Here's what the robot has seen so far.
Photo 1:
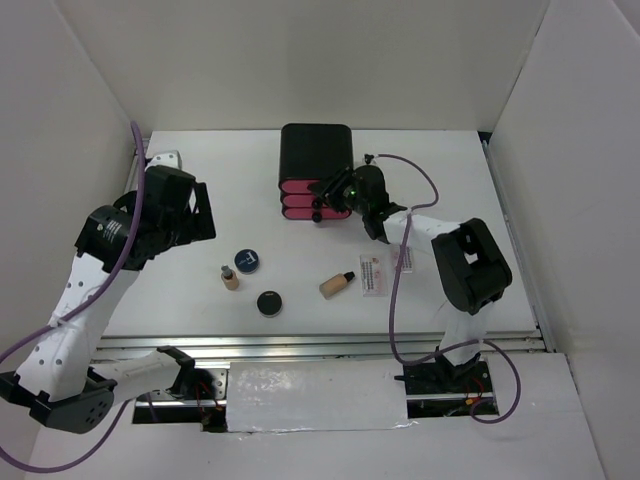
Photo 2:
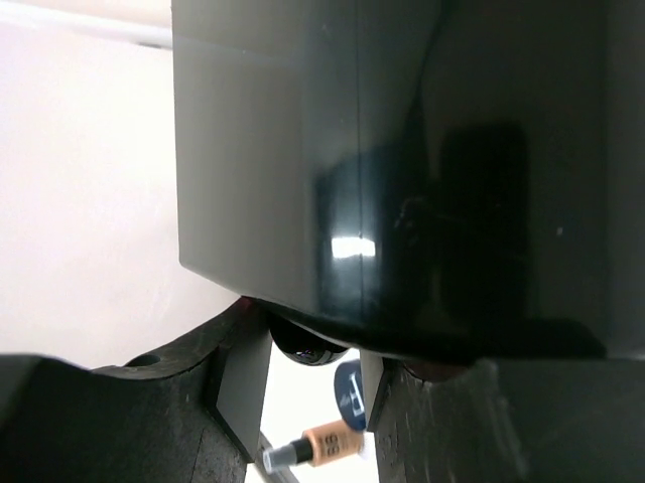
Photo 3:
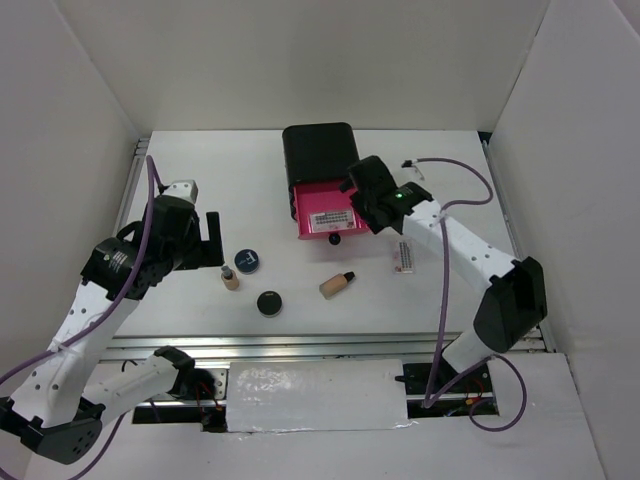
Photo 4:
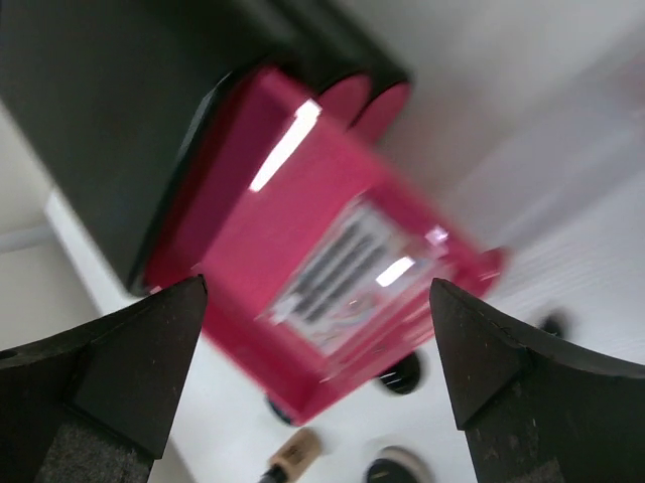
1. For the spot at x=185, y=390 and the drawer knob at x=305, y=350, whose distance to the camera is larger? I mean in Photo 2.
The drawer knob at x=305, y=350.
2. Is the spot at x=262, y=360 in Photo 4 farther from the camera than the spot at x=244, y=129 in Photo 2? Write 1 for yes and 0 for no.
1
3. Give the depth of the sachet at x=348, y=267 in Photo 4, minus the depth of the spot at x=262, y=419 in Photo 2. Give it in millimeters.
-445 mm.
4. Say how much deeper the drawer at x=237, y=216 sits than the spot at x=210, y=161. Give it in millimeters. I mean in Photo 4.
About 36 mm.
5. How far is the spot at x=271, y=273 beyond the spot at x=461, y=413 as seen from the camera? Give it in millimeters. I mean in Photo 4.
About 133 mm.
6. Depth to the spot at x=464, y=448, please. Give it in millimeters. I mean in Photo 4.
About 344 mm.
